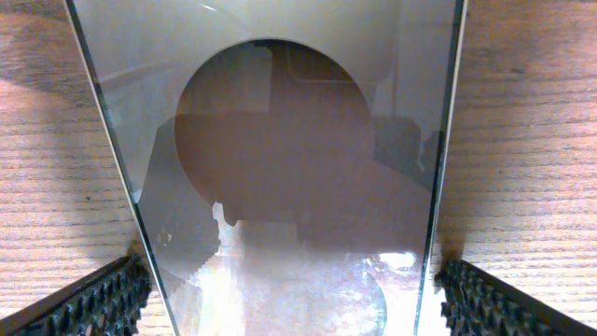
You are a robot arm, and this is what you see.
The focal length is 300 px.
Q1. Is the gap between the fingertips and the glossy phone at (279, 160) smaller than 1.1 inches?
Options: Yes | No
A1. No

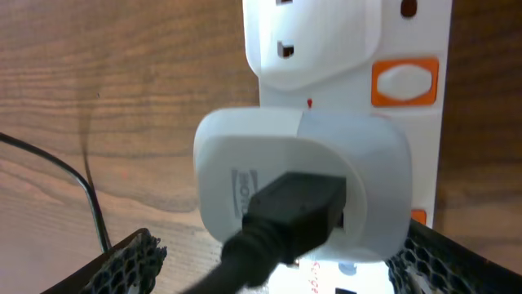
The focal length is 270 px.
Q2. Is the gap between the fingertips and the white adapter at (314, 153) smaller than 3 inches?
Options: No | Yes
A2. Yes

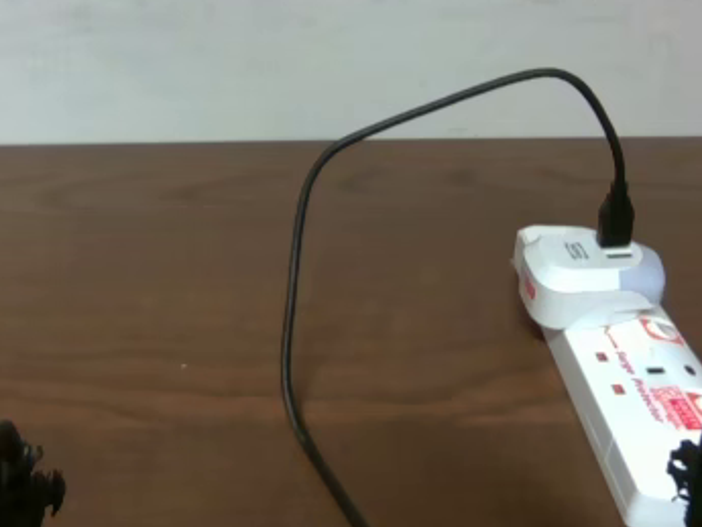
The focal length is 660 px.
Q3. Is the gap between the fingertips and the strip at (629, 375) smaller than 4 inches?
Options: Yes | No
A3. No

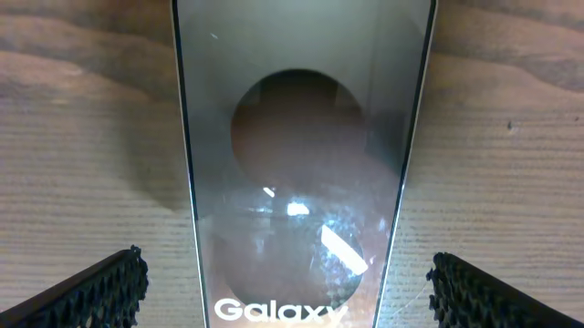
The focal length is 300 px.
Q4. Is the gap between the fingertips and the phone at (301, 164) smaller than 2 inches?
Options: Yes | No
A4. Yes

